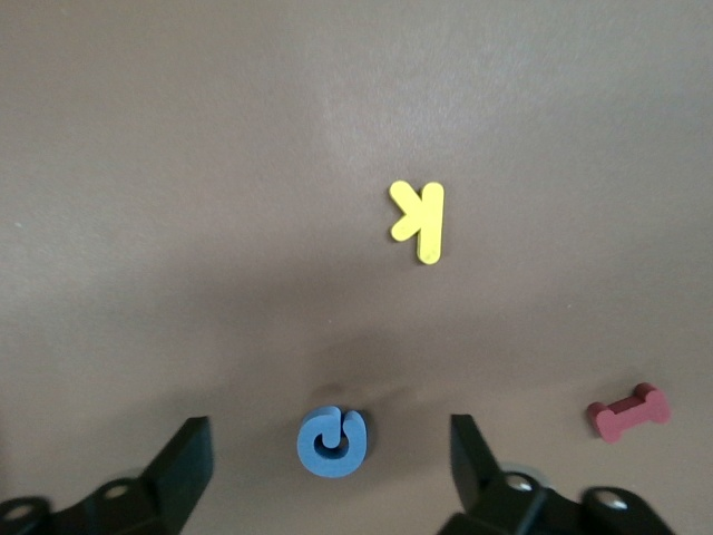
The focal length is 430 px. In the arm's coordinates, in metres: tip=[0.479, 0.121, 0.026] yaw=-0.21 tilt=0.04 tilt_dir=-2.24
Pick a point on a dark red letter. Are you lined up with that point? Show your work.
Dark red letter: pixel (630, 411)
Spot straight below the gripper: (335, 389)
Gap right in the picture: about 0.133 m
Gap up in the picture: about -0.010 m
Picture right, in the arm's axes = (cos(yaw), sin(yaw)) = (cos(-0.21), sin(-0.21)) = (0.978, -0.208)
Picture up, in the arm's axes = (-sin(yaw), cos(yaw)) = (0.208, 0.978)
Move = gap right * picture right + gap up * picture up = 0.133 * (0.978, -0.208) + (-0.010) * (0.208, 0.978) = (0.128, -0.037) m
New position = tip + move = (0.479, 0.121) + (0.128, -0.037) = (0.607, 0.084) m
Length of the move = sqrt(0.128^2 + (-0.037)^2) = 0.133 m
Lined up (within 0.02 m)? 0.133 >= 0.02, so no
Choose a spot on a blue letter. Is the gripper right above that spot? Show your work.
Blue letter: pixel (331, 447)
Spot straight below the gripper: (335, 389)
Gap right in the picture: about -0.002 m
Gap up in the picture: about -0.029 m
Picture right, in the arm's axes = (cos(yaw), sin(yaw)) = (cos(-0.21), sin(-0.21)) = (0.978, -0.208)
Picture up, in the arm's axes = (-sin(yaw), cos(yaw)) = (0.208, 0.978)
Move = gap right * picture right + gap up * picture up = -0.002 * (0.978, -0.208) + (-0.029) * (0.208, 0.978) = (-0.008, -0.028) m
New position = tip + move = (0.479, 0.121) + (-0.008, -0.028) = (0.471, 0.093) m
Length of the move = sqrt((-0.008)^2 + (-0.028)^2) = 0.029 m
Lined up (within 0.02 m)? 0.029 >= 0.02, so no
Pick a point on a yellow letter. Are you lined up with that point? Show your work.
Yellow letter: pixel (420, 219)
Spot straight below the gripper: (335, 389)
Gap right in the picture: about 0.037 m
Gap up in the picture: about 0.076 m
Picture right, in the arm's axes = (cos(yaw), sin(yaw)) = (cos(-0.21), sin(-0.21)) = (0.978, -0.208)
Picture up, in the arm's axes = (-sin(yaw), cos(yaw)) = (0.208, 0.978)
Move = gap right * picture right + gap up * picture up = 0.037 * (0.978, -0.208) + 0.076 * (0.208, 0.978) = (0.052, 0.067) m
New position = tip + move = (0.479, 0.121) + (0.052, 0.067) = (0.531, 0.188) m
Length of the move = sqrt(0.052^2 + 0.067^2) = 0.085 m
Lined up (within 0.02 m)? 0.085 >= 0.02, so no
